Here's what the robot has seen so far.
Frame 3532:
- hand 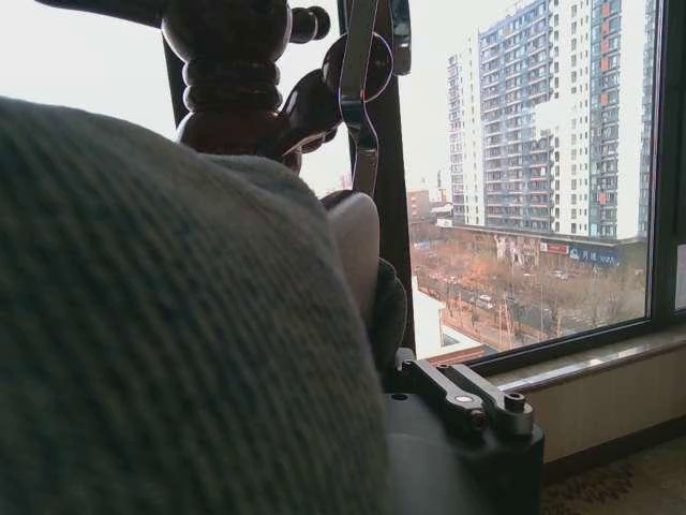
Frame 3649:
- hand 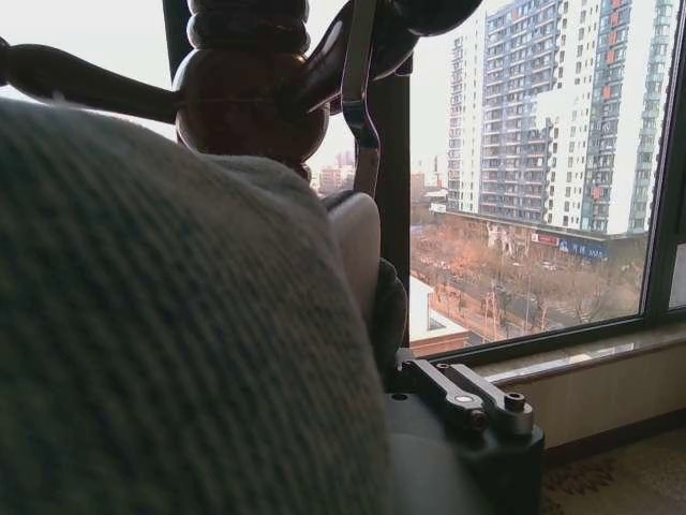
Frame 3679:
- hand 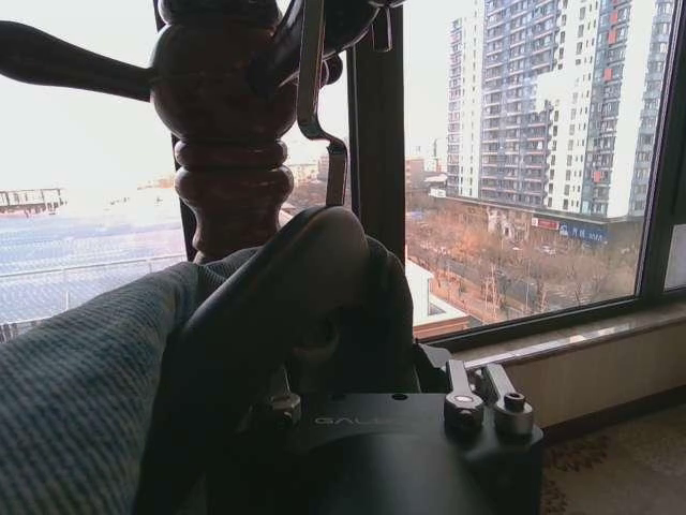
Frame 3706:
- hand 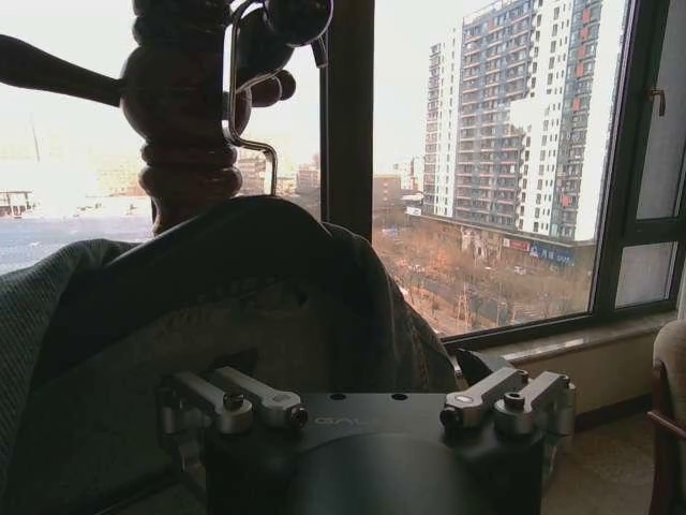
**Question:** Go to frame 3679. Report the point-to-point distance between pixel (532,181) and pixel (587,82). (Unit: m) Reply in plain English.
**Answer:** Looks like 0.38 m.

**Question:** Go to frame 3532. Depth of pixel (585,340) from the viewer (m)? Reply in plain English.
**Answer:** It's roughly 1.54 m from the lens.

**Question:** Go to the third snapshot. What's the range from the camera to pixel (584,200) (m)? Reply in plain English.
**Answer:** It's 1.52 m away.

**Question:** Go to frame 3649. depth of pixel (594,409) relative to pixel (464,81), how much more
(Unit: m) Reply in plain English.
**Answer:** Estimated 0.21 m.

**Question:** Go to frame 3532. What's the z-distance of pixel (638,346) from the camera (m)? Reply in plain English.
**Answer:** About 1.52 m.

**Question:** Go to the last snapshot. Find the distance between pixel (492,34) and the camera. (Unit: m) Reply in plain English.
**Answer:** It's about 1.36 m away.

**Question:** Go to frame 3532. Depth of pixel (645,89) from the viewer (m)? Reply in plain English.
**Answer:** Around 1.53 m.

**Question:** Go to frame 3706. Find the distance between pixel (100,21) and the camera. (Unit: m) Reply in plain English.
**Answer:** Maybe 1.02 m.

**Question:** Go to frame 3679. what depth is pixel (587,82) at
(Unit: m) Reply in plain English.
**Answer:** It's 1.40 m away.

